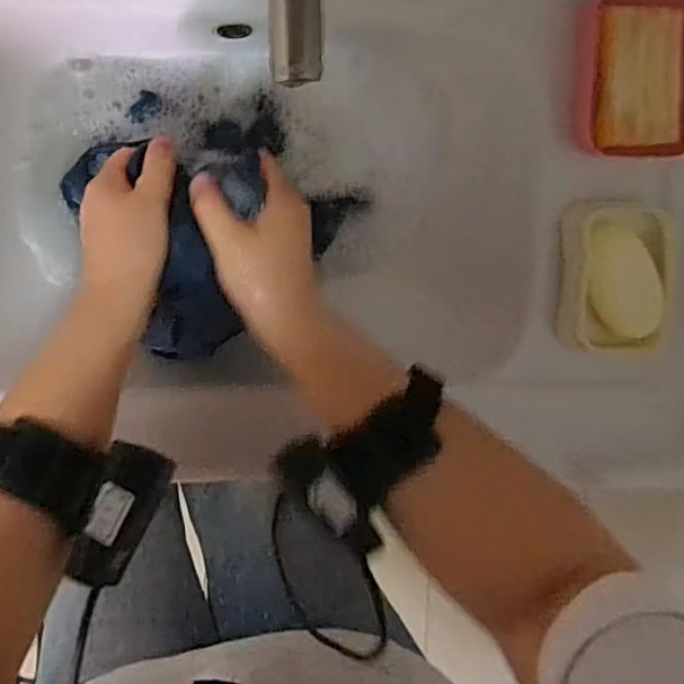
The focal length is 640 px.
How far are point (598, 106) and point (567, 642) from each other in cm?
37.7

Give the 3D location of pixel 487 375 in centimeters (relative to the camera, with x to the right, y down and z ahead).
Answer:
(11.2, 1.8, 59.4)

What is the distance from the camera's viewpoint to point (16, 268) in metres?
0.491

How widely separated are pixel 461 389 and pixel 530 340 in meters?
0.069

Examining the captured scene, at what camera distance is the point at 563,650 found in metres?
0.352

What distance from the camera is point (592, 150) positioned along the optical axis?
54.1 cm

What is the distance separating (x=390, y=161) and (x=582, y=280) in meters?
0.177

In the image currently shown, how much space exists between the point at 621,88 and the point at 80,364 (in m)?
0.456

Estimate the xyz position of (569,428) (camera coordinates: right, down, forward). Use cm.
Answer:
(17.0, 5.7, 59.2)

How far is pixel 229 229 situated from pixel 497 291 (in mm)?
284

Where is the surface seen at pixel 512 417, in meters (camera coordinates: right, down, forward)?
(0.128, 0.051, 0.594)

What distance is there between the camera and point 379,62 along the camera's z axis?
530 mm

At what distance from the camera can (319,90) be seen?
541mm

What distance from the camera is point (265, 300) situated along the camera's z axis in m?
0.388

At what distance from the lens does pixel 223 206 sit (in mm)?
374

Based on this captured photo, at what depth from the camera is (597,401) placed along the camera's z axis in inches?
23.42

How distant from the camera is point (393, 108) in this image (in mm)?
552
